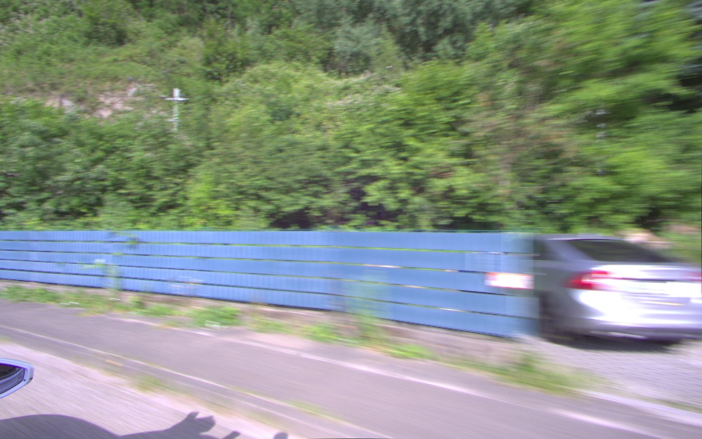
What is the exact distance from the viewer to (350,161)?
39.0ft

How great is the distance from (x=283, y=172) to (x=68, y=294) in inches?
253

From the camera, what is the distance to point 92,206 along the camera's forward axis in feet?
45.4

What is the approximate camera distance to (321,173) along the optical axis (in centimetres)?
1151

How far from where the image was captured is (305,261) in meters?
4.76

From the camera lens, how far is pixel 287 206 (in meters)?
11.8

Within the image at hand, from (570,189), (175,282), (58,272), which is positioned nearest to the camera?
(175,282)

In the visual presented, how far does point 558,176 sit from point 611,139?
5.42 ft

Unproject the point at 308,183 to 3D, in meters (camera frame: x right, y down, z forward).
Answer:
(-1.73, -1.67, 14.59)

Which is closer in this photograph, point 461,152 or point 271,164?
point 461,152

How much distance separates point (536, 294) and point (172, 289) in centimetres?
553

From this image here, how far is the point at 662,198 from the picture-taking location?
9324 millimetres

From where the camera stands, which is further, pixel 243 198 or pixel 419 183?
pixel 243 198

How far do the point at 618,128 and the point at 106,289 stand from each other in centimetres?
1351

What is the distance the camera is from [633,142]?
10.1 metres

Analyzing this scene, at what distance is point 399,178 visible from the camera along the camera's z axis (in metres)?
10.5

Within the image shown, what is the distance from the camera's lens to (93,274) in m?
6.77

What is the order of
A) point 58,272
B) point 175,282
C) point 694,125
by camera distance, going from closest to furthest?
1. point 175,282
2. point 58,272
3. point 694,125

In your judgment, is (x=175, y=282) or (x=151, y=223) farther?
(x=151, y=223)

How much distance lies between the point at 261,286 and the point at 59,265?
15.9ft

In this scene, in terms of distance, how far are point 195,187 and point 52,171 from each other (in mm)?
3760

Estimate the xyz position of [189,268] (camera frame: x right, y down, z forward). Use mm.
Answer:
(-2571, 644, 5689)

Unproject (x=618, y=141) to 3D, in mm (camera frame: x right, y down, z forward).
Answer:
(7976, -2428, 10703)
